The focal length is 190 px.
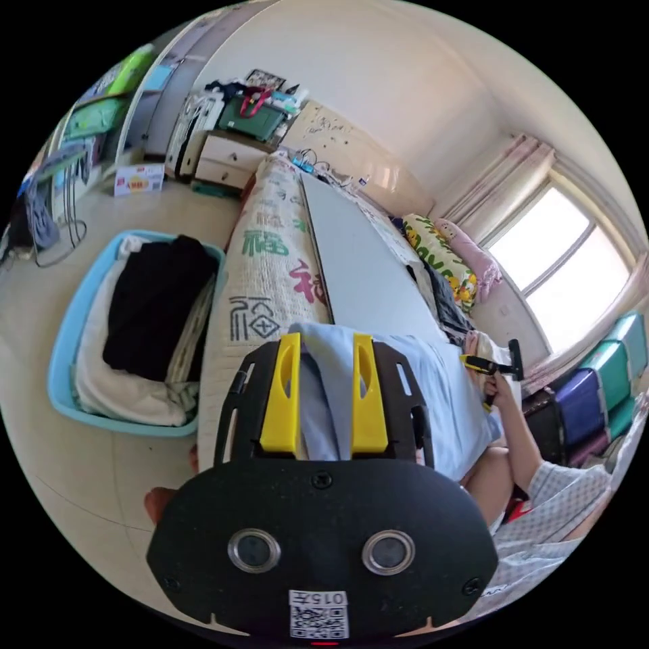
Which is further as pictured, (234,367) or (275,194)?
(275,194)

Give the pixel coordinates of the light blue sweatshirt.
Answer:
(439, 392)

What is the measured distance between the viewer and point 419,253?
146.5 centimetres

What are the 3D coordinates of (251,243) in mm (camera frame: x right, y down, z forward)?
(-146, -168, 331)

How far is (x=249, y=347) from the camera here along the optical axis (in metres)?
0.211

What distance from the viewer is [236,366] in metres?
0.194

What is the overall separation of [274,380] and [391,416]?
54mm

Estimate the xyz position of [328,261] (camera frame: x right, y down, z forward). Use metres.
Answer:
(0.005, -0.150, 0.396)

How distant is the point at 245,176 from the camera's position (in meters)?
1.084

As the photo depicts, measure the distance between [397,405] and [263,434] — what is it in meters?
0.055

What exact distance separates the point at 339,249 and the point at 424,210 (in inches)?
99.02

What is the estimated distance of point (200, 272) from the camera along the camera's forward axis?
429 mm

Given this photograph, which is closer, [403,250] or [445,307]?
[445,307]

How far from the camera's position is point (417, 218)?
1.580m

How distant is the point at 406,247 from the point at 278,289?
1.379m

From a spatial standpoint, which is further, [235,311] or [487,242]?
[487,242]

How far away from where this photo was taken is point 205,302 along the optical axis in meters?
0.431

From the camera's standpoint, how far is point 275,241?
35.9cm

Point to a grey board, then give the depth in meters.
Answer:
(366, 270), 0.484 meters
